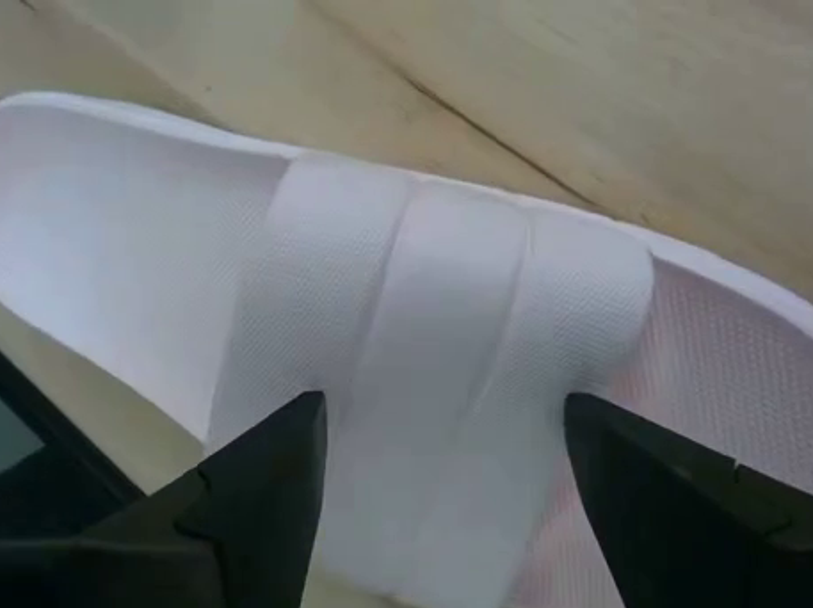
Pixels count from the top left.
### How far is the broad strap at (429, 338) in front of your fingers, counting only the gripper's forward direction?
approx. 14mm

